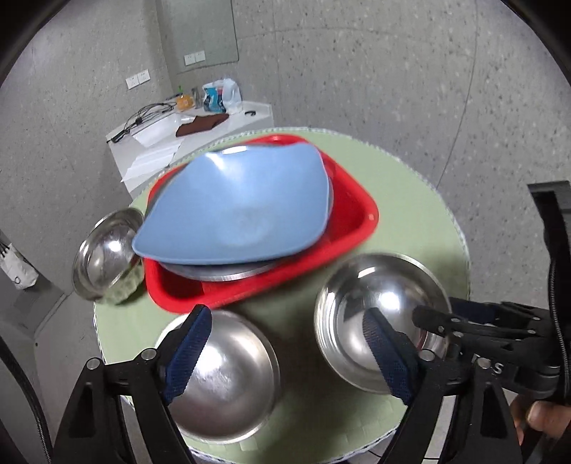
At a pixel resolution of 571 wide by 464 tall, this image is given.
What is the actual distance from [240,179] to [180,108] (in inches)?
37.35

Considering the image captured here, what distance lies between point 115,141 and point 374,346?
1.332 metres

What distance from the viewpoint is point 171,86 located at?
95.4 centimetres

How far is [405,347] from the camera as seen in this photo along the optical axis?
66 mm

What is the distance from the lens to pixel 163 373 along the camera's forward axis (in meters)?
0.055

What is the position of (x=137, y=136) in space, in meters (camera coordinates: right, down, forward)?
(-0.709, -0.544, 0.775)

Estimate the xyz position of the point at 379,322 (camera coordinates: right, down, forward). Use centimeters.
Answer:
(4.1, 3.1, 8.5)

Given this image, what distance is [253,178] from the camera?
0.917 feet

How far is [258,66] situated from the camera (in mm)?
520

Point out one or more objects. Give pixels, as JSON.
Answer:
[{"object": "red tray", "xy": [350, 228]}, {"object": "steel bowl", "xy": [228, 378]}]

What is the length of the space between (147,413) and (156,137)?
0.979 meters

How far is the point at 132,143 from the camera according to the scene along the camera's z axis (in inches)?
28.34

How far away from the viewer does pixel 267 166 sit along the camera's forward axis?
0.278m

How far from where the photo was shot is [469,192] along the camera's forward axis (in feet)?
1.139

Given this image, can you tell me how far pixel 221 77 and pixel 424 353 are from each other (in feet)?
3.251
